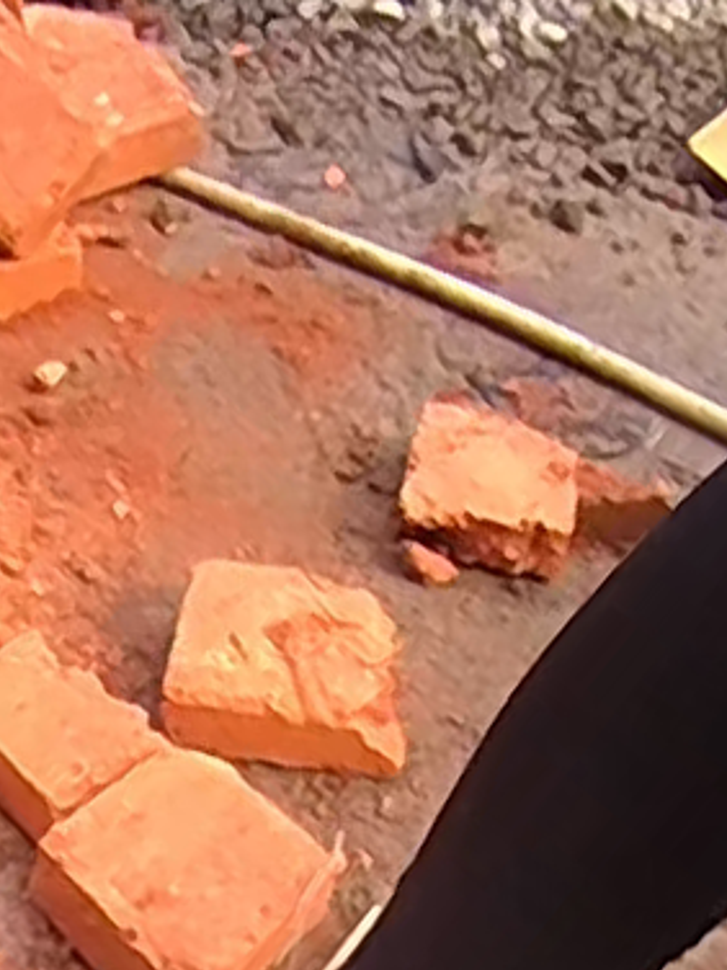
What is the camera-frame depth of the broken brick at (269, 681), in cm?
81.6
